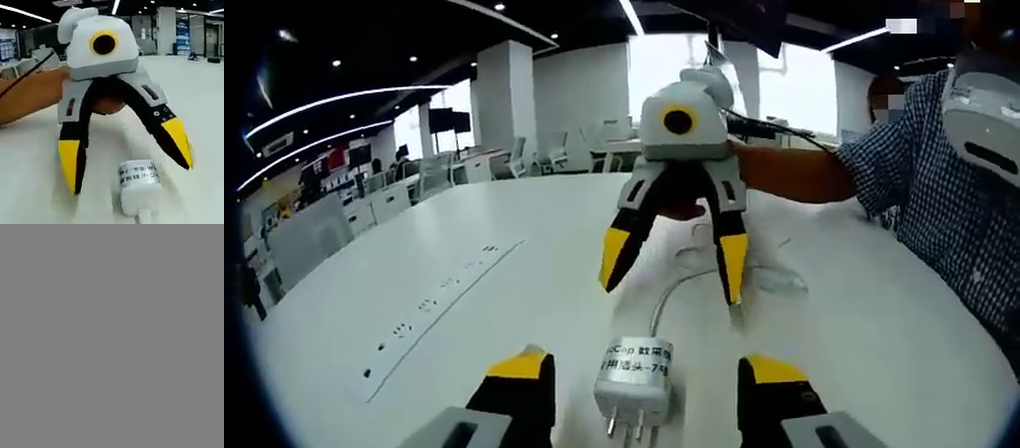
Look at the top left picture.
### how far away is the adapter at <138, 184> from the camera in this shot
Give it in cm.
About 16.4 cm.

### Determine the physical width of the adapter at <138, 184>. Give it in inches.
About 1.3 in.

